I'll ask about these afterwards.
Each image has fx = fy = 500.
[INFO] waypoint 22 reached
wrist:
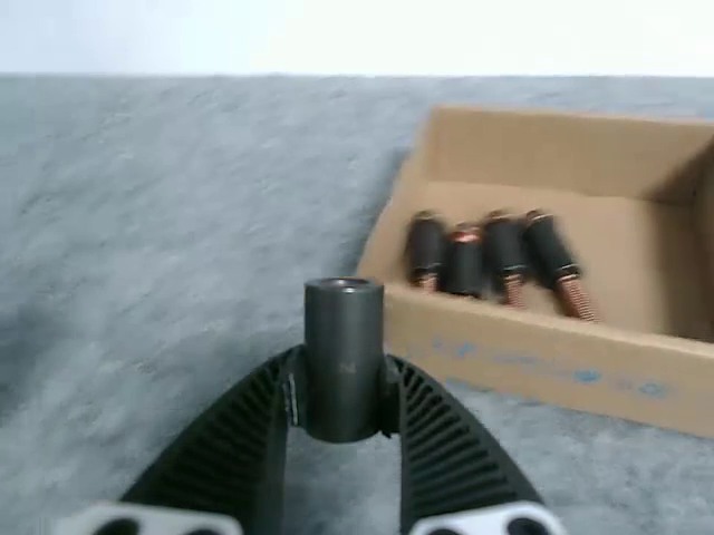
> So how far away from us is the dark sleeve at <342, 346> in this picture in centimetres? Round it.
12 centimetres
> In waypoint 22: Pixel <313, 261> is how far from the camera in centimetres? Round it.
28 centimetres
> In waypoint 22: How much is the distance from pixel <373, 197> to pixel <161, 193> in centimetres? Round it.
14 centimetres
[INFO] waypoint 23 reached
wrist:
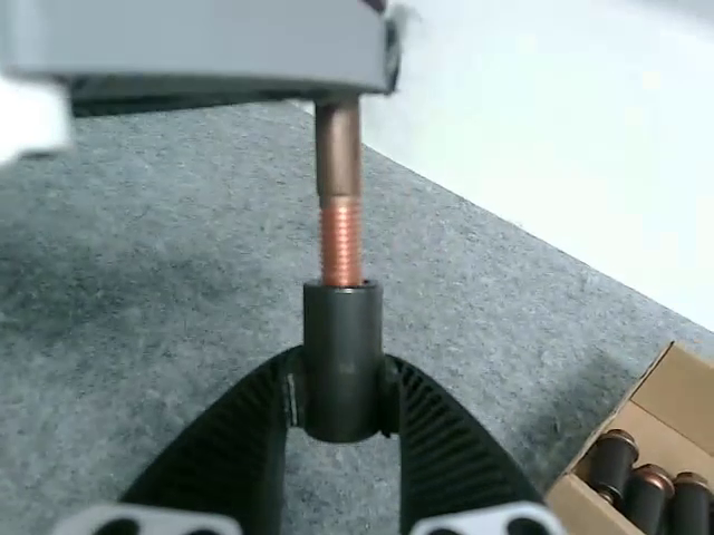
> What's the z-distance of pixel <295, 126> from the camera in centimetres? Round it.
56 centimetres
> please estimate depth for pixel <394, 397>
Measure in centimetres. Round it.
12 centimetres
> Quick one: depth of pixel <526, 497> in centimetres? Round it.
8 centimetres
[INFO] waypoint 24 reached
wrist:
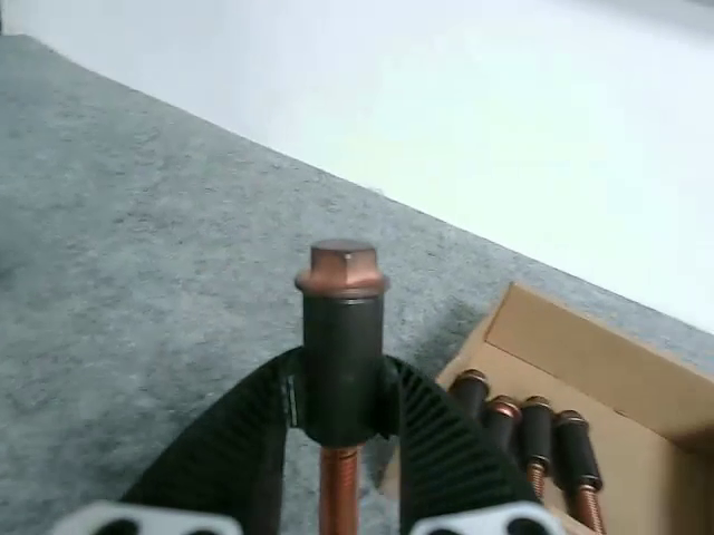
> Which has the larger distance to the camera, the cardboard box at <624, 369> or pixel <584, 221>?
Pixel <584, 221>
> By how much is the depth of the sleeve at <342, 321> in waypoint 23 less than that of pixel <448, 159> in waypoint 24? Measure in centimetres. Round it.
34 centimetres
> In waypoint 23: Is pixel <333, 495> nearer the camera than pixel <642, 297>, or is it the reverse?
Pixel <333, 495>
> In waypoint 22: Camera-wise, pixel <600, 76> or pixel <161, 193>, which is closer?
Pixel <161, 193>
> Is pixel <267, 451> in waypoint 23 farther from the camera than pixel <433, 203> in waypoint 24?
No
